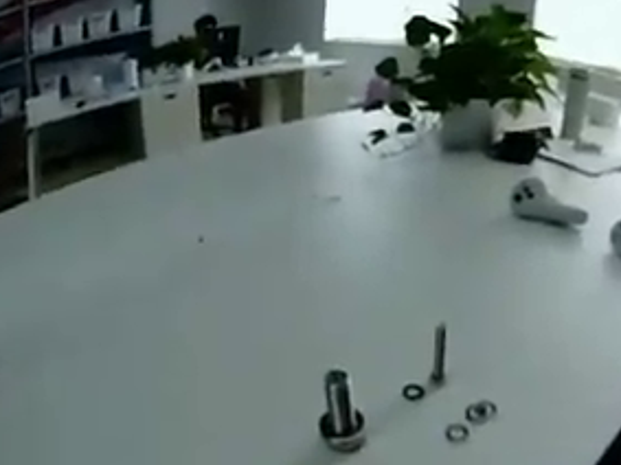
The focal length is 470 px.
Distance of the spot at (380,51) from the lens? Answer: 390.7cm
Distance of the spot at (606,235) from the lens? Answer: 62.2cm
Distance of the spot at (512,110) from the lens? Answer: 107.8cm
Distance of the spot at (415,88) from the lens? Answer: 100.5cm
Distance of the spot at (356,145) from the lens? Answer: 111.6cm
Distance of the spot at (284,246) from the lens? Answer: 66.1cm
